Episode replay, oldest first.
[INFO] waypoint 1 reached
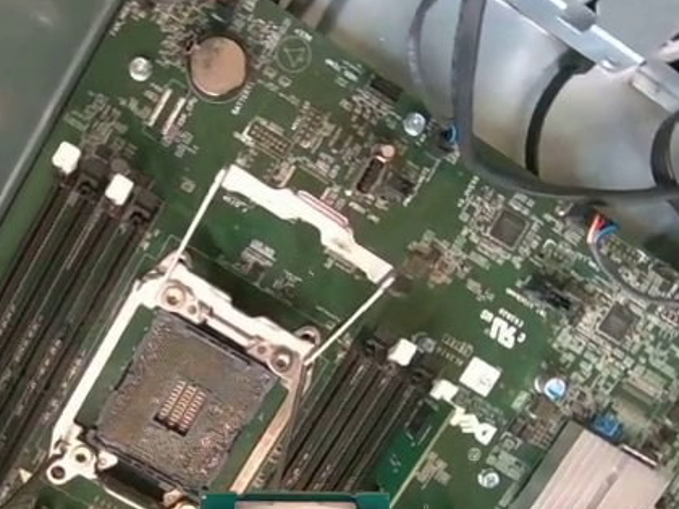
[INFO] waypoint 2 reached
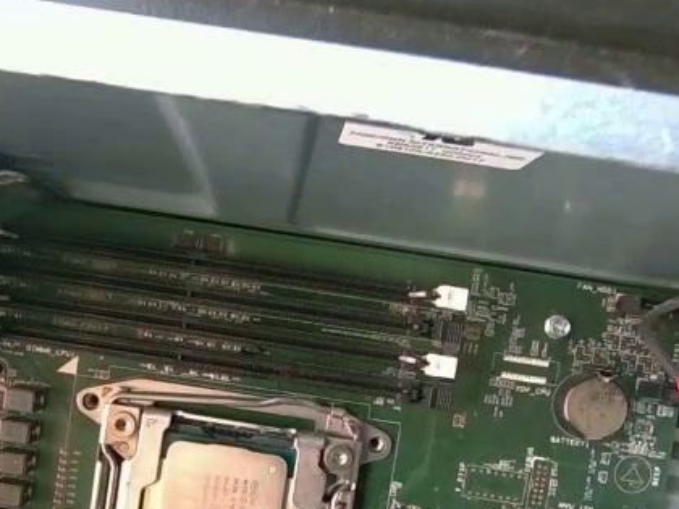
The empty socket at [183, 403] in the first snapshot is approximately 1.9 inches in width.
